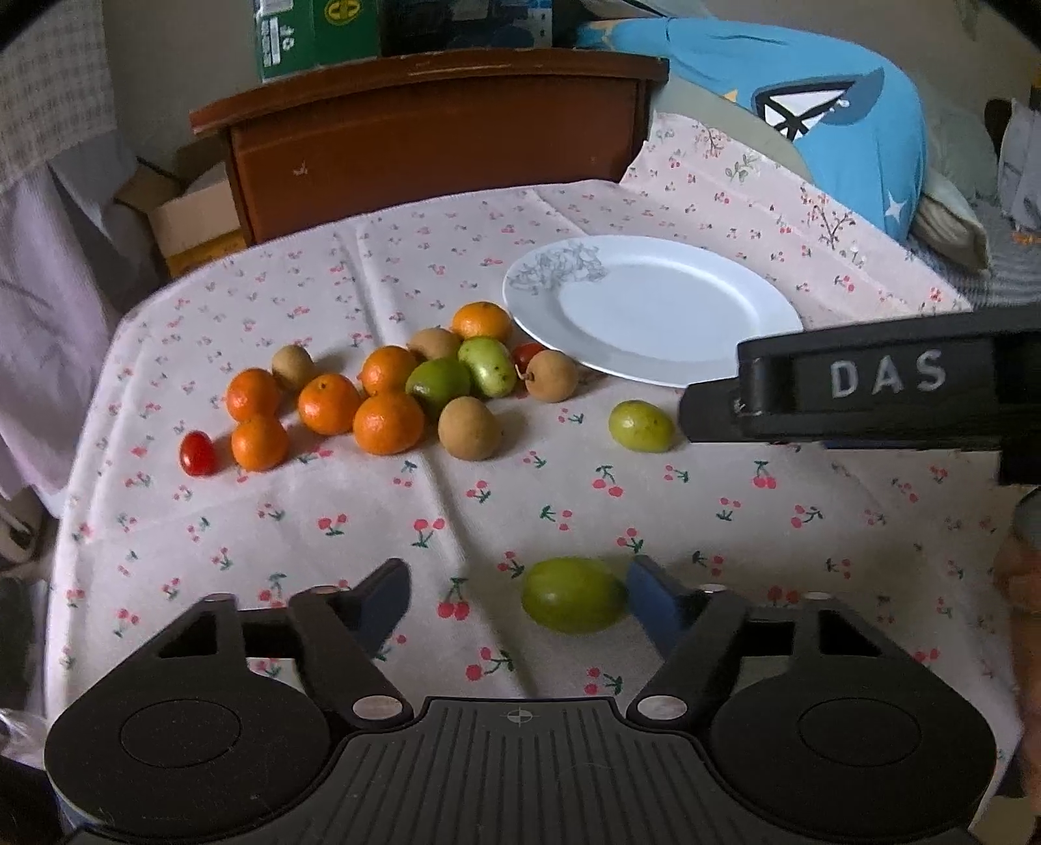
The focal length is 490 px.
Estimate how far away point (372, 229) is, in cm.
41.8
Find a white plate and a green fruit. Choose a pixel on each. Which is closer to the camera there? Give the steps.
White plate: pixel (641, 309), depth ~ 31.3 cm
Green fruit: pixel (569, 594), depth ~ 15.2 cm
Compare the depths: 15.2 < 31.3
Closer to the camera: green fruit
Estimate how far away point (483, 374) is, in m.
0.245
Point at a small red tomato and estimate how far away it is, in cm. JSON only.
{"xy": [196, 447], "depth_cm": 21.4}
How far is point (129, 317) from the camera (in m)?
0.352
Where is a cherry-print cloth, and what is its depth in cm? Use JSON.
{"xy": [898, 535], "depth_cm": 18.4}
